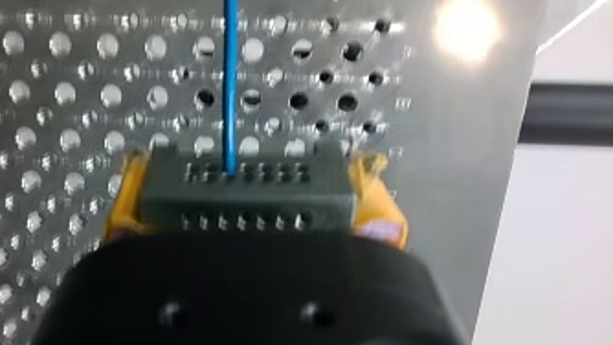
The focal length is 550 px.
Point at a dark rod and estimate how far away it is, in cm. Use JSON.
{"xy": [571, 118], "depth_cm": 25.6}
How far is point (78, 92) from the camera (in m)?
0.238
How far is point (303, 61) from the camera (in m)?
0.226
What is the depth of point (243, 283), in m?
0.074
